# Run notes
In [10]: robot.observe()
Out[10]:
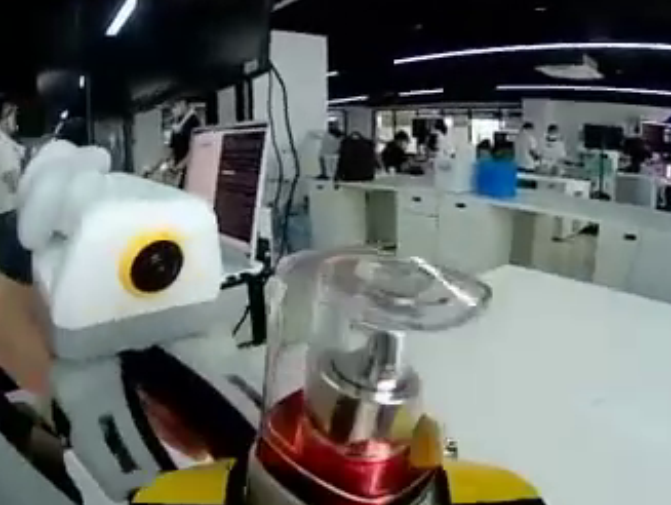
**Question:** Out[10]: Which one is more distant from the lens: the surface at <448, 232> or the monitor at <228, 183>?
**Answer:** The surface at <448, 232>.

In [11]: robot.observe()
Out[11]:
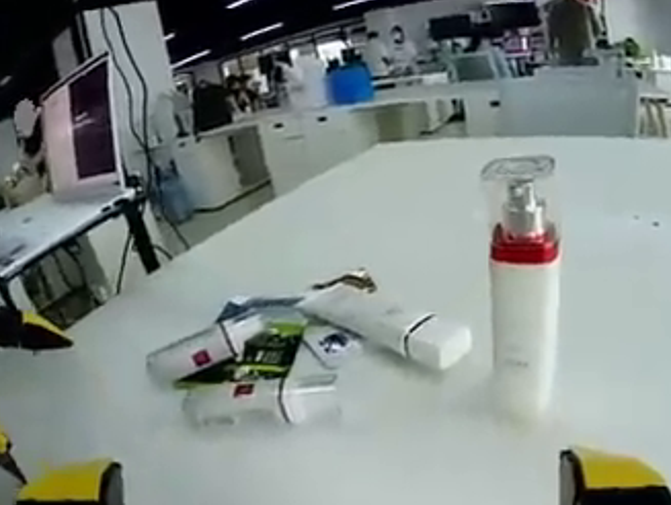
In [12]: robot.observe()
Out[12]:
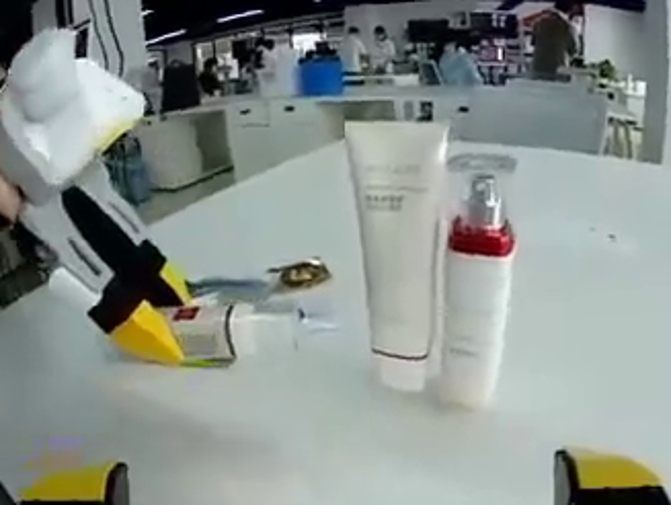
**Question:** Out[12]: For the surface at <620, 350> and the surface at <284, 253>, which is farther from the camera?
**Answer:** The surface at <284, 253>.

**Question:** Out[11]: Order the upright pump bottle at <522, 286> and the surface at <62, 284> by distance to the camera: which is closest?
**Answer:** The upright pump bottle at <522, 286>.

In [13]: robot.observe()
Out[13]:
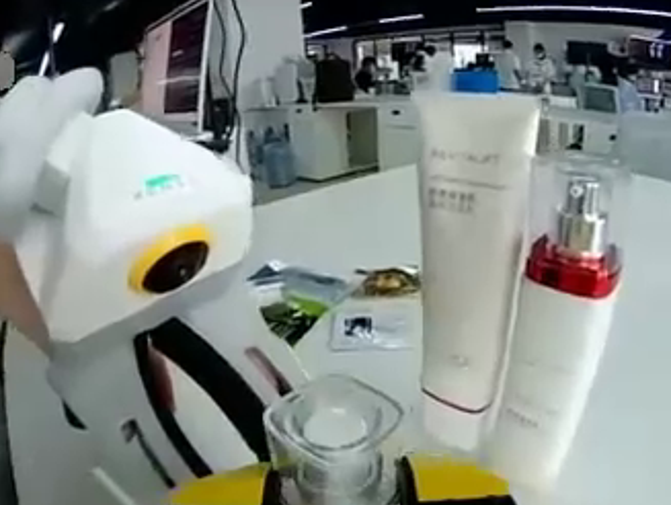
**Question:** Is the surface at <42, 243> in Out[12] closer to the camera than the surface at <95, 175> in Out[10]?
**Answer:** Nope.

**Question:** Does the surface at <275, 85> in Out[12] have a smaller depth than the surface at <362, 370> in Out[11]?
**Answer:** Nope.

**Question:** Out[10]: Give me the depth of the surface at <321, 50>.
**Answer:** 4.79 m.

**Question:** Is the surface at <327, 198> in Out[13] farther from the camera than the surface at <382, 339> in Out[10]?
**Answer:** Yep.

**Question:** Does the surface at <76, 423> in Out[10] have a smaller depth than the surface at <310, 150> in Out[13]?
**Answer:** Yep.

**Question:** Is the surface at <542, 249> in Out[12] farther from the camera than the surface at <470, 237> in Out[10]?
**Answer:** Nope.

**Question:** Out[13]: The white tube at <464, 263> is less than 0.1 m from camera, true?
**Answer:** Nope.

